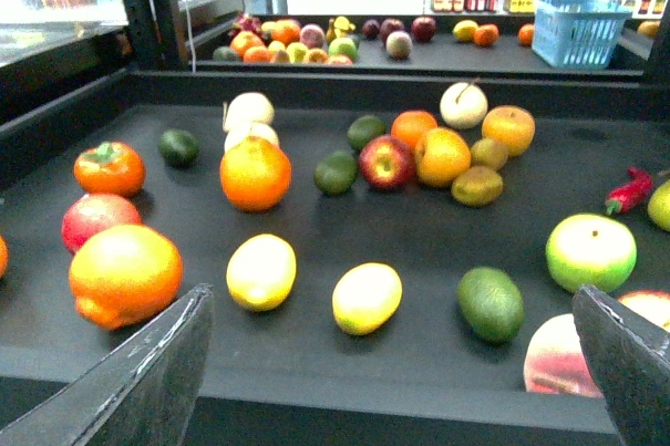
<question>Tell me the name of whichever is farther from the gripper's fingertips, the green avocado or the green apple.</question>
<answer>The green apple</answer>
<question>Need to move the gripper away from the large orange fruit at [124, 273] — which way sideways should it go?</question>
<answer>Right</answer>
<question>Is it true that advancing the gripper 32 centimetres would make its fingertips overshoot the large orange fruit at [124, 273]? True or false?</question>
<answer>True</answer>
